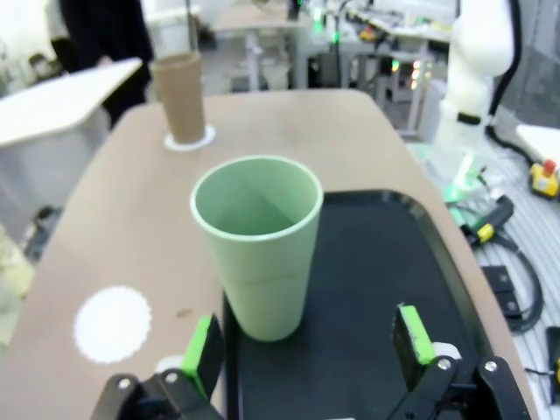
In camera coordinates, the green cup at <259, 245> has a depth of eighteen centimetres.
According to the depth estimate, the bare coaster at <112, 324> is thirty centimetres from the camera.
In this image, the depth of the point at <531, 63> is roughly two hundred twenty-seven centimetres.
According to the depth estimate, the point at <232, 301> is twenty-five centimetres from the camera.
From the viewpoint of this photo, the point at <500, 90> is fifty-three centimetres away.
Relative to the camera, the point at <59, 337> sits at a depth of twenty-eight centimetres.
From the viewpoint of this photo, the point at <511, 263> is fifty-one centimetres away.
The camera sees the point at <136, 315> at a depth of thirty-one centimetres.
